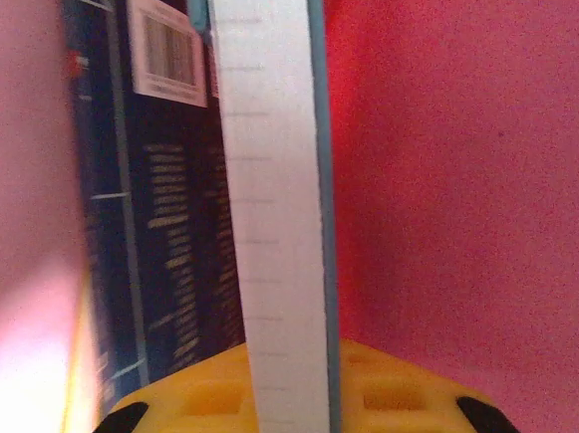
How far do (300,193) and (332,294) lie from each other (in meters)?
0.013

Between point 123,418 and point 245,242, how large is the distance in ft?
0.120

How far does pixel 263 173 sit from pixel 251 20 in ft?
0.056

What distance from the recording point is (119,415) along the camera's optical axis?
61mm

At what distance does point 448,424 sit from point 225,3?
64 millimetres

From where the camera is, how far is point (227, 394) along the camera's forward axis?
0.230 feet

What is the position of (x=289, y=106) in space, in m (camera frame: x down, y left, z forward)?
(-0.012, 0.000, 0.044)

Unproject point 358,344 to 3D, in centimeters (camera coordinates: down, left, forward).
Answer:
(2.8, -1.5, 8.4)

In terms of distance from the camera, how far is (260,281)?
48 mm

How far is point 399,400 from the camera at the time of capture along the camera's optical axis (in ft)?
0.233

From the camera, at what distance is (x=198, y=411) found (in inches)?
2.81

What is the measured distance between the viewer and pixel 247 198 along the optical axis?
46 millimetres

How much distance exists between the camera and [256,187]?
4.6 cm

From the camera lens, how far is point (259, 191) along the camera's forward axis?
4.6 centimetres
